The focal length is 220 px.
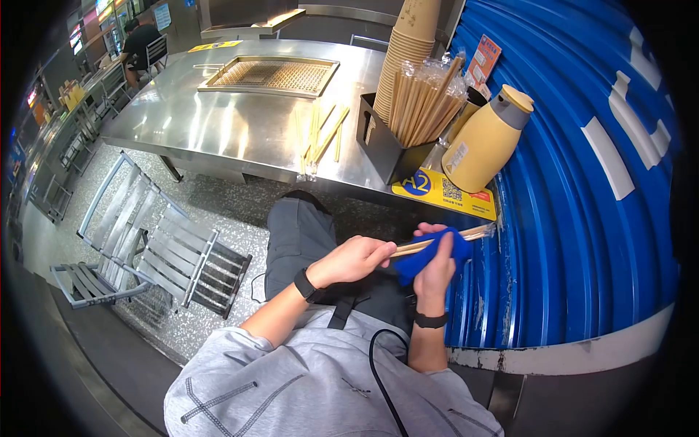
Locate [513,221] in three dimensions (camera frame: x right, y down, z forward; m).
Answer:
(0.419, 0.036, 0.444)

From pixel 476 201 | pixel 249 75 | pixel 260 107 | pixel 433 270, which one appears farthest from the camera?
pixel 249 75

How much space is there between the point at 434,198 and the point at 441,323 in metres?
0.284

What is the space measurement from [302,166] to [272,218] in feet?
0.698

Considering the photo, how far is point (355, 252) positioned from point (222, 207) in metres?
1.113

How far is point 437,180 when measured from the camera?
1.740 feet

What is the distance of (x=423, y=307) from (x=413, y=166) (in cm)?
30.5

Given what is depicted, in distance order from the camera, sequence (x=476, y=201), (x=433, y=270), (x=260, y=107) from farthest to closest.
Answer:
(x=260, y=107) → (x=476, y=201) → (x=433, y=270)

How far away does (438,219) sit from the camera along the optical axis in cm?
92.3

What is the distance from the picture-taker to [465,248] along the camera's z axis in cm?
34.3

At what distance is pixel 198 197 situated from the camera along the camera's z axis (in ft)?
3.865

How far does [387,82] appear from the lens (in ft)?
1.188

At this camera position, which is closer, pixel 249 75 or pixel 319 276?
pixel 319 276

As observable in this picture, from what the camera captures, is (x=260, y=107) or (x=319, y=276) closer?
(x=319, y=276)

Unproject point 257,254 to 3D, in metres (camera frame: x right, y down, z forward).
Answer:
(-0.453, 0.238, 1.065)

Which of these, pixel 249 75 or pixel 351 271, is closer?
pixel 351 271

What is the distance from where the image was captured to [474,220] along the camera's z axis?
66.1 centimetres

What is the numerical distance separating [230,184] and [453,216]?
1.242 m

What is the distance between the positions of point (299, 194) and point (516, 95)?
61.6cm

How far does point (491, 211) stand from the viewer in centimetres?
51.1

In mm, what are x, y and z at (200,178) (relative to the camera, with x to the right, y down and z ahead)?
(-968, -194, 1256)

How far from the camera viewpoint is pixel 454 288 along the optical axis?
636 mm

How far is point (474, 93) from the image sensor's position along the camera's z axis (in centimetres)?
49.2
